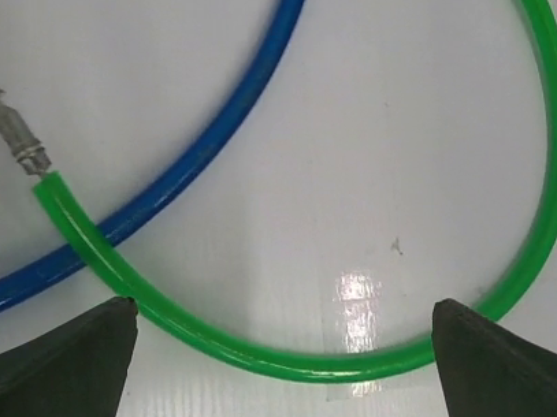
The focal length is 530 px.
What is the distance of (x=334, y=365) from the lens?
24.8 cm

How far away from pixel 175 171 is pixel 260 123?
0.164ft

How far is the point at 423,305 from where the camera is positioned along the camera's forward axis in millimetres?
279

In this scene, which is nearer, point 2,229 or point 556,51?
point 2,229

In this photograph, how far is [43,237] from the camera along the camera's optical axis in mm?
218

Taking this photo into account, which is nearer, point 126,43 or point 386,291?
point 126,43

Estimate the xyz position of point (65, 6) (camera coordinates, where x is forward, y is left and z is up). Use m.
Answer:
(0.233, 0.090, 0.085)

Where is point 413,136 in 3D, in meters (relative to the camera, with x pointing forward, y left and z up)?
(0.289, -0.073, 0.039)

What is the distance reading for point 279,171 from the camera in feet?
0.848

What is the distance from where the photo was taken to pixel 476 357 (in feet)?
0.370

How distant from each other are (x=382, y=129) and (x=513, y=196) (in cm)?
9.5

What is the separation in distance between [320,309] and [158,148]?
0.108m

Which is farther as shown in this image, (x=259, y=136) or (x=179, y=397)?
(x=259, y=136)

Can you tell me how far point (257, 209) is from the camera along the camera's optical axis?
252 millimetres

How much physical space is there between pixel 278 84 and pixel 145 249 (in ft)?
0.335

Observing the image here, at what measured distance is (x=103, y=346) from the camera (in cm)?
12.4

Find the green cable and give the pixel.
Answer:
(304, 361)

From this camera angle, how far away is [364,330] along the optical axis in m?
0.265
